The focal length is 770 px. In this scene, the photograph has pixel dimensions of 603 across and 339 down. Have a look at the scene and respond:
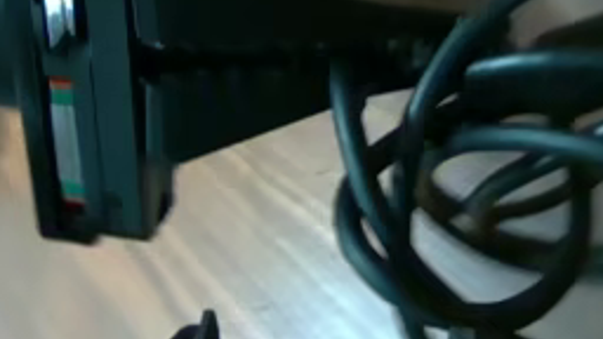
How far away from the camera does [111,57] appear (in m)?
0.152

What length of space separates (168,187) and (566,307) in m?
0.144

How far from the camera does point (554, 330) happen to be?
25.6cm

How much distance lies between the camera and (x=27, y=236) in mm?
570

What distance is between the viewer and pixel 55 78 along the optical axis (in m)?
0.157

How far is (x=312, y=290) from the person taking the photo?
1.129 feet

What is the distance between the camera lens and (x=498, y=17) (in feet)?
0.524

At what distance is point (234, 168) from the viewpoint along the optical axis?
0.386 m

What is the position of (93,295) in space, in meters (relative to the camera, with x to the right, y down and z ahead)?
(-0.129, 0.077, 0.496)

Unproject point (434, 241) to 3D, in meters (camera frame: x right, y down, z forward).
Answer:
(0.051, 0.027, 0.291)

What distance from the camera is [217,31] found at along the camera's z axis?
14.9cm

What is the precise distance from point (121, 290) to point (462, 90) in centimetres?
34.3

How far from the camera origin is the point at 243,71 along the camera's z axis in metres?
0.157

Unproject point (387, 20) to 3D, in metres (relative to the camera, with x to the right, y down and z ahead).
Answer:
(0.018, -0.031, 0.155)

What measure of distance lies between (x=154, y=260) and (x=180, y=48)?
30.4 centimetres
